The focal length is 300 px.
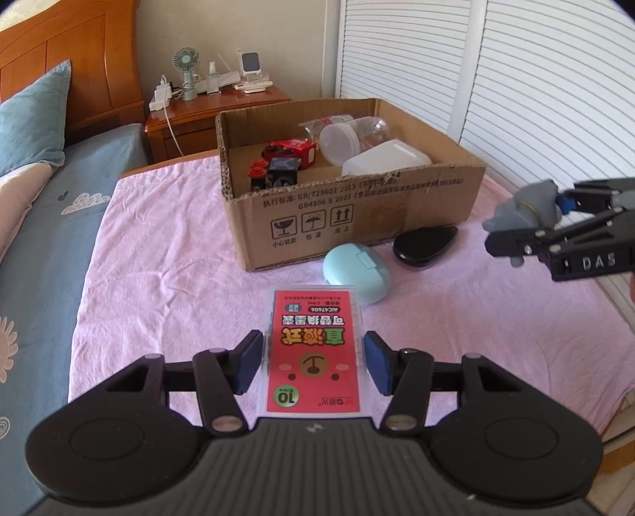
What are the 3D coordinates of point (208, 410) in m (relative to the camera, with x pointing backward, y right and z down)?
(-0.064, -0.026, 0.036)

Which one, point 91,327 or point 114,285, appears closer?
point 91,327

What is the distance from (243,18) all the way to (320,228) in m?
1.184

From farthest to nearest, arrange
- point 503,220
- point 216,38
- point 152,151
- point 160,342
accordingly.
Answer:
point 216,38 → point 152,151 → point 160,342 → point 503,220

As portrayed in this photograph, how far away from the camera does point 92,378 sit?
0.561 feet

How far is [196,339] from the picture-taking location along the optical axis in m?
0.206

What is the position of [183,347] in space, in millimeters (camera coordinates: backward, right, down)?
(-200, -97, 60)

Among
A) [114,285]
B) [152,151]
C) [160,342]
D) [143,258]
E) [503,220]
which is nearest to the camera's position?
[503,220]

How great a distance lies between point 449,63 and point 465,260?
0.654m

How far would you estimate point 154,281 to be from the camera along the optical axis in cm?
24.0

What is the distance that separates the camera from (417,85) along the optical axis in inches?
29.25

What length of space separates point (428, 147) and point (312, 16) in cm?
111.6

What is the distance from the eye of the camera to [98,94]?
0.688 meters

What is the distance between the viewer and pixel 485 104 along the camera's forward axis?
1.710 ft

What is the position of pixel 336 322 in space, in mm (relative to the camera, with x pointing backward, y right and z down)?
(-159, 12, 30)

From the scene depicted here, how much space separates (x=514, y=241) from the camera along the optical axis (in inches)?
6.15

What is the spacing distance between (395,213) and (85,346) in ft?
0.979

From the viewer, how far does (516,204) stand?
16.5 cm

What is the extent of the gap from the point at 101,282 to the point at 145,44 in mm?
1111

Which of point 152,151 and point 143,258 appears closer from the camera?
point 143,258

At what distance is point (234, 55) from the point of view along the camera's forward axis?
0.961 metres

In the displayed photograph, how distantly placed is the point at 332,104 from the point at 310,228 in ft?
0.891

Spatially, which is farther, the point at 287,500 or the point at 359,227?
the point at 359,227
